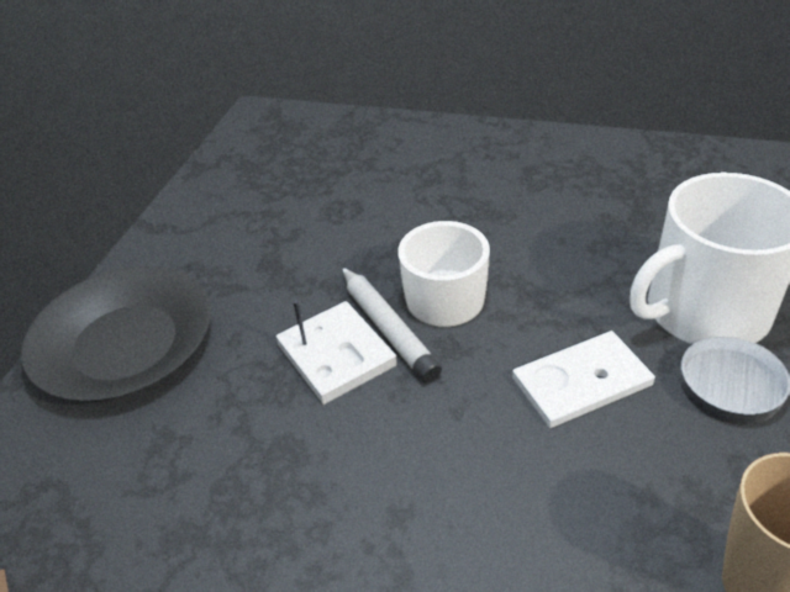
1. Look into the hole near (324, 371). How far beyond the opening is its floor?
0.006 metres.
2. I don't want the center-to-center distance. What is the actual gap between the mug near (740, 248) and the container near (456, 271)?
0.105 metres.
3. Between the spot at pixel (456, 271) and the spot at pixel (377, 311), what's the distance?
0.083 metres.
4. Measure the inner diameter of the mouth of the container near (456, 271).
0.060 metres.
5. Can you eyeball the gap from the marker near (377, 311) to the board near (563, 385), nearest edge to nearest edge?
0.051 metres.
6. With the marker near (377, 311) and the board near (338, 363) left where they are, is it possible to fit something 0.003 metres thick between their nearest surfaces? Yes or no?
Yes.
